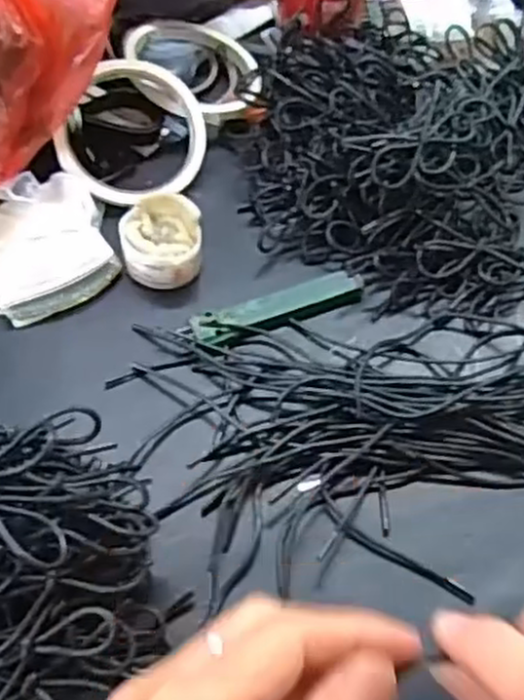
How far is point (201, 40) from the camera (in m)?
0.503
